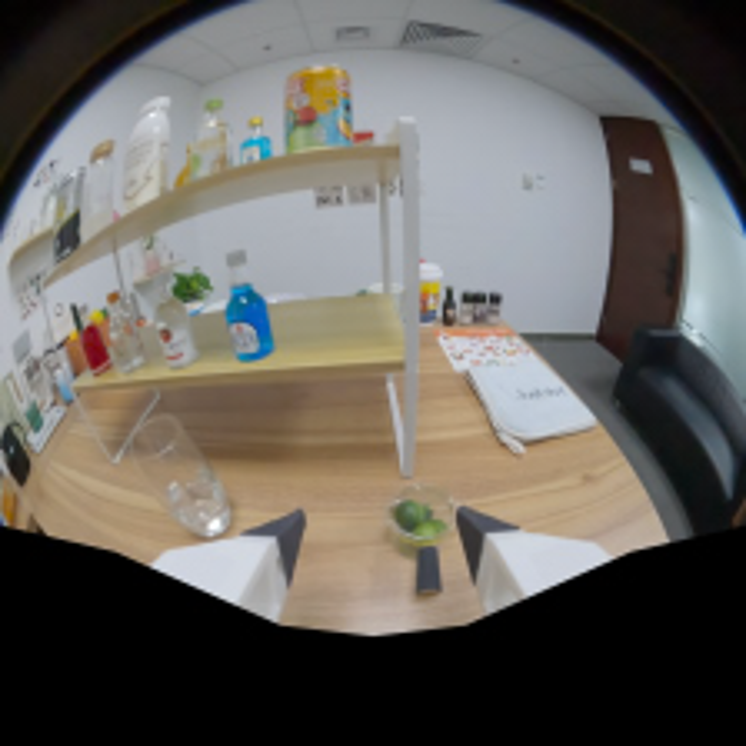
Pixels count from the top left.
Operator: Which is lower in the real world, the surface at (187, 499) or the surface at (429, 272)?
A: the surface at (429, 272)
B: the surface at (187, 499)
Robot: B
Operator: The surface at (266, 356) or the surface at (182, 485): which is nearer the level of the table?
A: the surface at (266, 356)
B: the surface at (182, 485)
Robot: B
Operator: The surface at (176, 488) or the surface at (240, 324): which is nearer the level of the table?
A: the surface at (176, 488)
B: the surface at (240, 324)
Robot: A
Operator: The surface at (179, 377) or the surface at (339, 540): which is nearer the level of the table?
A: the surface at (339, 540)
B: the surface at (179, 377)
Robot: A
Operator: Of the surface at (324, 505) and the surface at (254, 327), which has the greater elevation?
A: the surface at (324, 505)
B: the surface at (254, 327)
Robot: B
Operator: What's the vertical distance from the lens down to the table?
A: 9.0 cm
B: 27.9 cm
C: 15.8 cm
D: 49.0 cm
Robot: B
